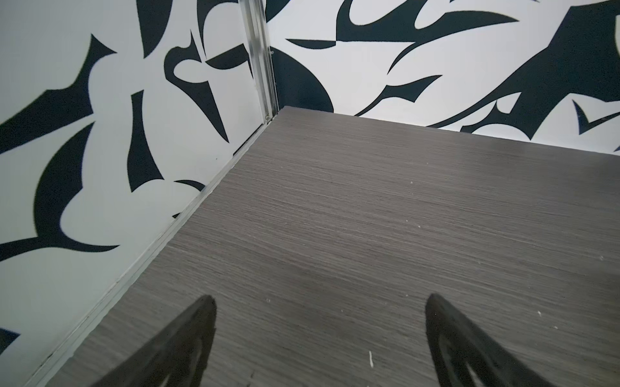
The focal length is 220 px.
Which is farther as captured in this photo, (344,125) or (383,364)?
(344,125)

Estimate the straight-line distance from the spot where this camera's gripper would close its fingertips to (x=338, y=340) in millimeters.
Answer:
120

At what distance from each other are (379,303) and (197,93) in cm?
37.5

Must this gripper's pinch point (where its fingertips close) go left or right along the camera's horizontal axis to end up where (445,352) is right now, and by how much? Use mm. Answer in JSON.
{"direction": "right", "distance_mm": 50}

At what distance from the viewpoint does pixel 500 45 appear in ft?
1.147

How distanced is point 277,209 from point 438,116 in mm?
371

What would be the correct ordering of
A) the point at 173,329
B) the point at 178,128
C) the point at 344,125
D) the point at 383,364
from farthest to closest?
the point at 344,125, the point at 178,128, the point at 383,364, the point at 173,329

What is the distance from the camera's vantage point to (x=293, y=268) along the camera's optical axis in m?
0.233

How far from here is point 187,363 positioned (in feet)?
0.258

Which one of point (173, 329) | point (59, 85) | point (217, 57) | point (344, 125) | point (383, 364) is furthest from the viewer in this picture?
point (344, 125)

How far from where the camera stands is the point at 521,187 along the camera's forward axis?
1.026ft

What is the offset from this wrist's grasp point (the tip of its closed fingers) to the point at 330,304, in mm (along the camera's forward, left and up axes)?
(113, -14, -55)

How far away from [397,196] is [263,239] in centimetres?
18.8

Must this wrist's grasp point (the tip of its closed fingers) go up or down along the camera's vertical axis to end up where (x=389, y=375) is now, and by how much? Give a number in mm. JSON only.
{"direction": "down", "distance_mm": 89}

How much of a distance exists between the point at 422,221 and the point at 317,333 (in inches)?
6.91

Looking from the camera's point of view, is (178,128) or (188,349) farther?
(178,128)

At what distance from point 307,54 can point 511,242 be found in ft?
1.464

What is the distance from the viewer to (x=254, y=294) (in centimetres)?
21.6

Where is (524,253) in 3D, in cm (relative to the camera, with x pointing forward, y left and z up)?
(23.9, -23.0, -7.0)

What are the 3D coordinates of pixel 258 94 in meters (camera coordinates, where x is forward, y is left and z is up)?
(0.501, 0.134, 0.200)

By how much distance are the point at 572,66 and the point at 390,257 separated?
1.357ft

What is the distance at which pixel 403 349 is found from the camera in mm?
182

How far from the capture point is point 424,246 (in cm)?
24.8

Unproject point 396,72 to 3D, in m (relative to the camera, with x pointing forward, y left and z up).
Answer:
(0.419, -0.155, 0.206)

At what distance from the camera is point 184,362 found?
0.254 ft

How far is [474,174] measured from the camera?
13.14 inches

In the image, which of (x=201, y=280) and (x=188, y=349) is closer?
(x=188, y=349)
